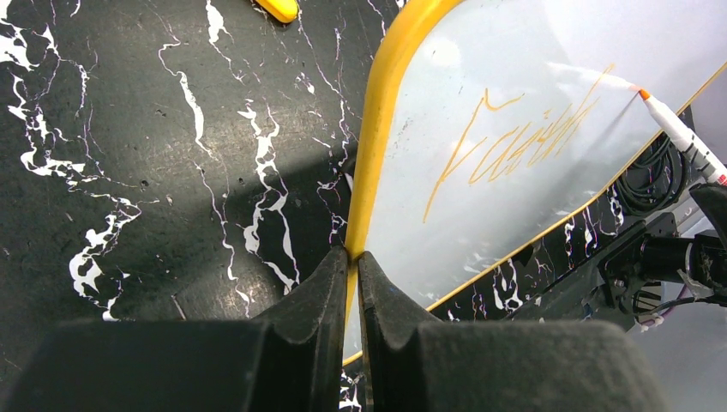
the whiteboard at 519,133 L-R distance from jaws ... right by 7 cm
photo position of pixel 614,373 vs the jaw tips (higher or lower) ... lower
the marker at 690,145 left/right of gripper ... right
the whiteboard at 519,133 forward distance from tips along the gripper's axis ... 4 cm
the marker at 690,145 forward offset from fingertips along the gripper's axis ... 8 cm
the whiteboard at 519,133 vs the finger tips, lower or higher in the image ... higher
